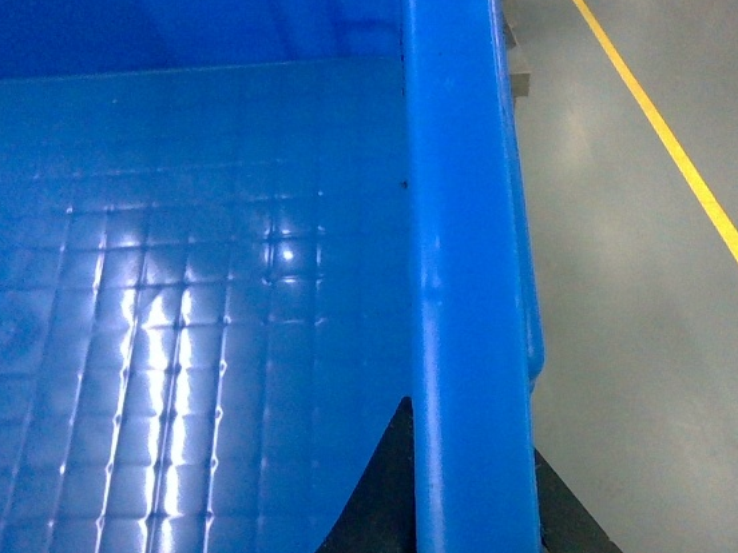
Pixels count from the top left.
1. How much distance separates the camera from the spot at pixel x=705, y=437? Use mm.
1099mm
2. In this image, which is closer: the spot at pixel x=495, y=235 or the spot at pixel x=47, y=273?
the spot at pixel x=495, y=235
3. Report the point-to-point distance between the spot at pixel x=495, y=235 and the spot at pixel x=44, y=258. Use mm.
269mm
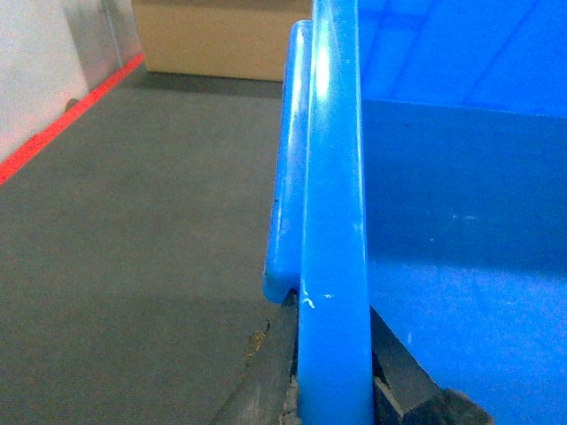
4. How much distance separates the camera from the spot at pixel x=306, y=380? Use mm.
67mm
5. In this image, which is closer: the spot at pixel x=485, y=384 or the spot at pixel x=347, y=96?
the spot at pixel x=347, y=96
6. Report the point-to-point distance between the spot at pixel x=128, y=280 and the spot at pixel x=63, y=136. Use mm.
450mm
